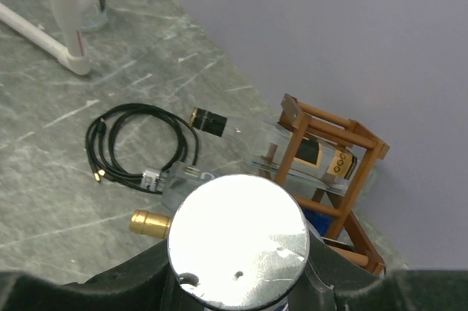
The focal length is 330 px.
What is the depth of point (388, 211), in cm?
61.6
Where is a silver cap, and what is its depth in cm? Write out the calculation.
Location: (237, 235)
Endpoints: (196, 298), (280, 187)
Span in the image = √((280 − 196)² + (298 − 187)²) = 139 px
Actual span ≈ 3.3 cm
Depth = focal length × actual span ÷ span in the image = 330 × 3.3 ÷ 139 = 7.8 cm
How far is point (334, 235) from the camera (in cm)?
46.2
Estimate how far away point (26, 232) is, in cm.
46.7
